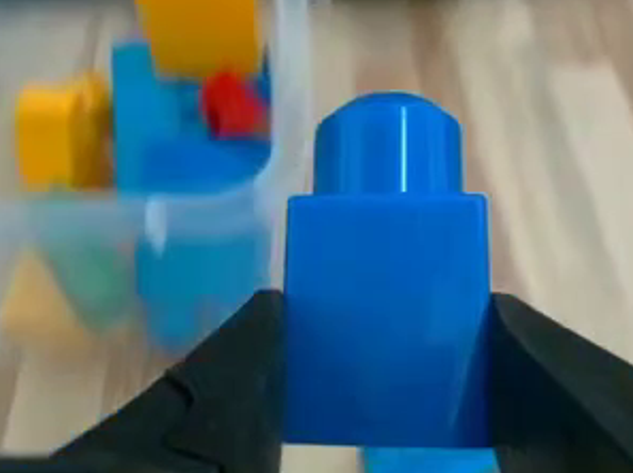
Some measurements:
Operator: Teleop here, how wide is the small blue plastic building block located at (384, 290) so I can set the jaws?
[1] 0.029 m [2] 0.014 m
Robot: [1] 0.029 m
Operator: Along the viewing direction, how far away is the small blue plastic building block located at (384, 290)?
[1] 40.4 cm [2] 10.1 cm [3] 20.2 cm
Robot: [2] 10.1 cm
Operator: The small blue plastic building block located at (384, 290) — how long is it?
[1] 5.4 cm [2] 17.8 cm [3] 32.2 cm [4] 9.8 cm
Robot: [1] 5.4 cm
